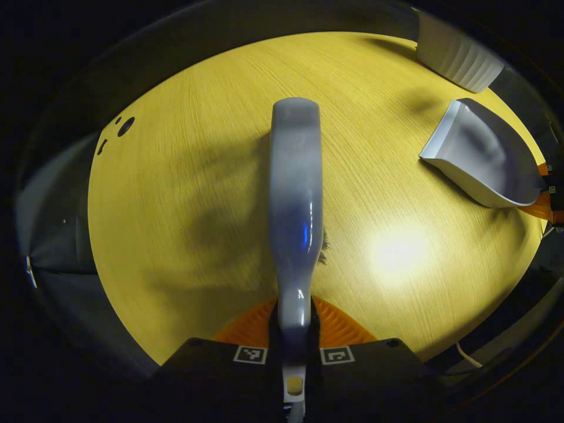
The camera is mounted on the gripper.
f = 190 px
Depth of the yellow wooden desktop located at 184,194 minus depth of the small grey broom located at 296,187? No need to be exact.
6 centimeters
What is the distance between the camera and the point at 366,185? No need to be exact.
15 centimeters
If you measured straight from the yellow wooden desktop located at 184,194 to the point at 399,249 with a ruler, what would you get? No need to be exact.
20 centimeters
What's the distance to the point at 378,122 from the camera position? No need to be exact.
15 centimeters
